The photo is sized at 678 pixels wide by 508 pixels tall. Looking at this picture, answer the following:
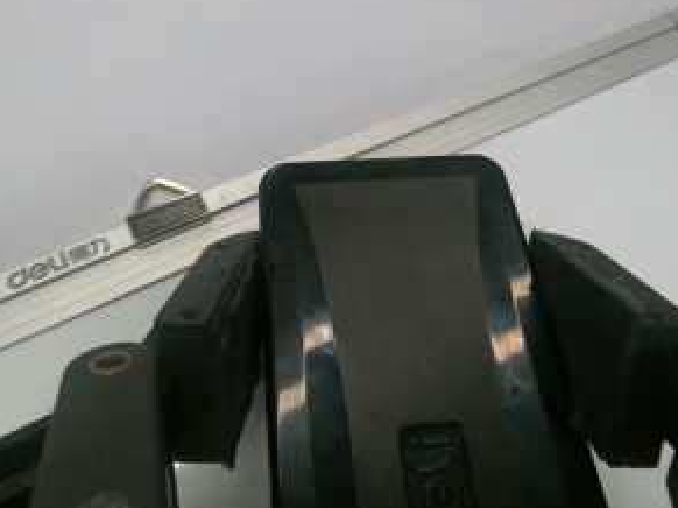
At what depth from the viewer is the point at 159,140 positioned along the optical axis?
148mm

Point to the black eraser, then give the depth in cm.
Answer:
(397,322), 8.1 cm

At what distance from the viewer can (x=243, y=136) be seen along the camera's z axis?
151mm

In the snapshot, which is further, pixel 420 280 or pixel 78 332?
pixel 78 332

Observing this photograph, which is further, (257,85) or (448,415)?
(257,85)

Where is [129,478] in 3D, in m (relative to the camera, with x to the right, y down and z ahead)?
(-0.020, 0.022, 0.048)

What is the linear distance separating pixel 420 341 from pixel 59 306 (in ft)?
0.258

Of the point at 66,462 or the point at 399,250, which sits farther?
the point at 399,250

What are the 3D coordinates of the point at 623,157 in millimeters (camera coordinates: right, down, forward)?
(84, -28, 148)

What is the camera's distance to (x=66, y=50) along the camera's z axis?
6.48 inches

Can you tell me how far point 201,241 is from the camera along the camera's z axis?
0.117 meters

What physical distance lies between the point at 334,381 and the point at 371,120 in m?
0.101

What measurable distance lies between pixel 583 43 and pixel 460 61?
47 mm

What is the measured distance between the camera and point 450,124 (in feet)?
0.479

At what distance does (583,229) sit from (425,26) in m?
0.092

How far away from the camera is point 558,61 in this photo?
0.527ft

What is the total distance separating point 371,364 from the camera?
7.8 centimetres

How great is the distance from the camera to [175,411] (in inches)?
2.71
